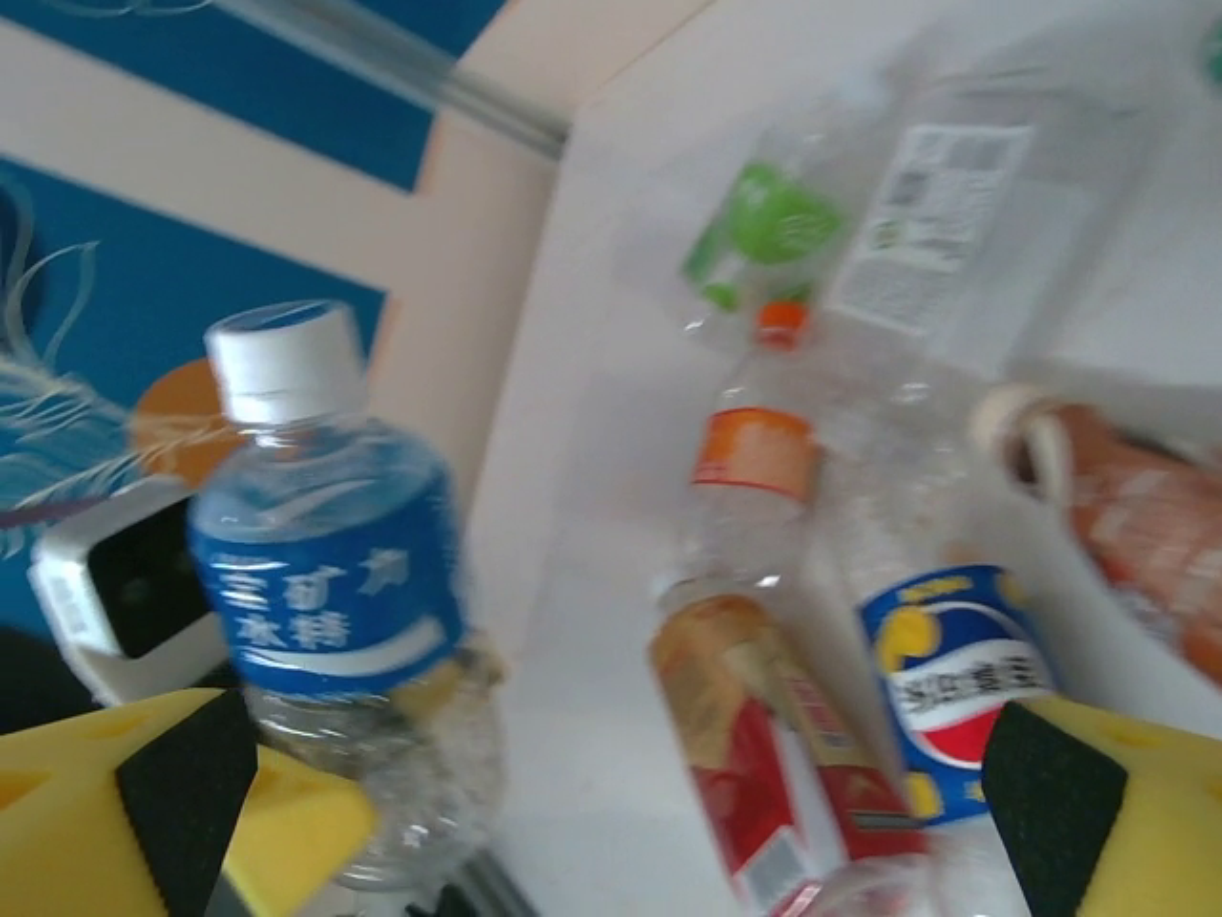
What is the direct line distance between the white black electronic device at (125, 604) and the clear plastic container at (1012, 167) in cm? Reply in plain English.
The direct distance between the white black electronic device at (125, 604) and the clear plastic container at (1012, 167) works out to 33.3 centimetres.
